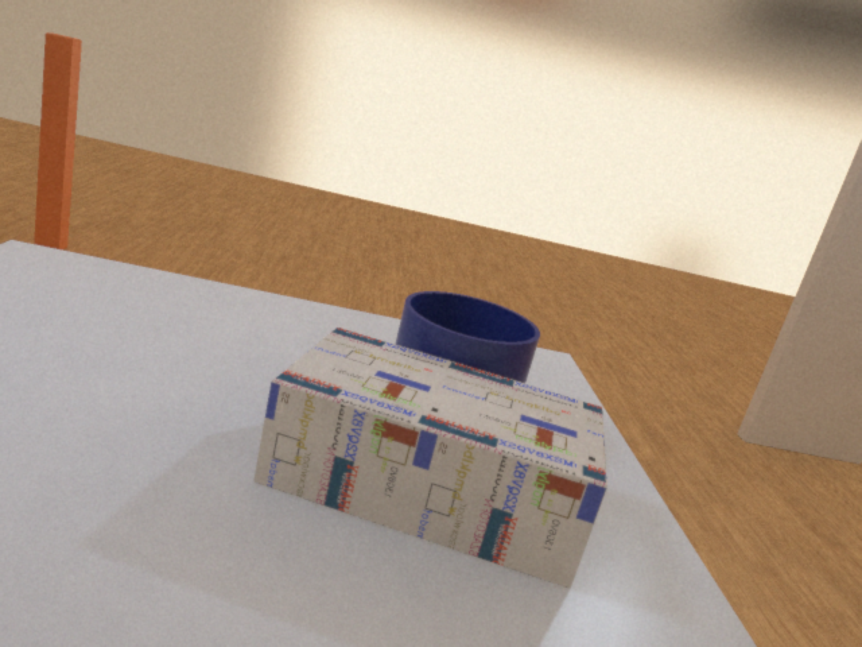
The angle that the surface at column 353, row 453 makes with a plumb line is 0 degrees.
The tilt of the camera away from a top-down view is 72 degrees.
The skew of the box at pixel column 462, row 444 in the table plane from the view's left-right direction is 12 degrees.
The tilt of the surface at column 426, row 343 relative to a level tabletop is 90 degrees.
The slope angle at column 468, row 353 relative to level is 90 degrees.
